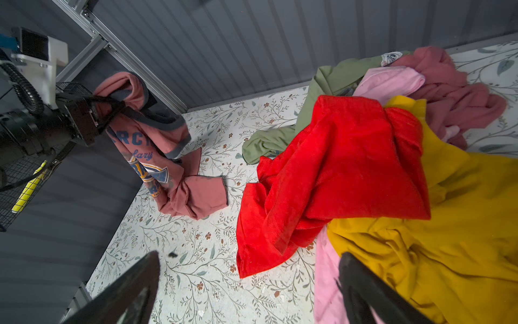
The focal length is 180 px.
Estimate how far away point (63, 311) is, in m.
0.588
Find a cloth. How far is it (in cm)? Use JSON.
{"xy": [148, 141], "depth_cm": 41.1}
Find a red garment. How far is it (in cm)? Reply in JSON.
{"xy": [348, 170], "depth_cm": 21.1}
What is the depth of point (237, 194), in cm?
46.1
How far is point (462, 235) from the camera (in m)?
0.187
